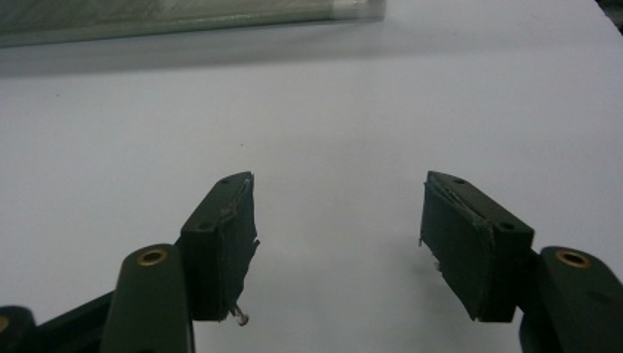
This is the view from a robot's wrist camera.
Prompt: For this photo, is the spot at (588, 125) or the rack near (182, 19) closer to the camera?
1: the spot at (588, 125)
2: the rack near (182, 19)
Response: 1

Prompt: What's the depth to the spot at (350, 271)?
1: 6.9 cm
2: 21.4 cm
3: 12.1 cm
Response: 3

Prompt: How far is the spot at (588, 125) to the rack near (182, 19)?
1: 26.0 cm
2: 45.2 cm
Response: 1

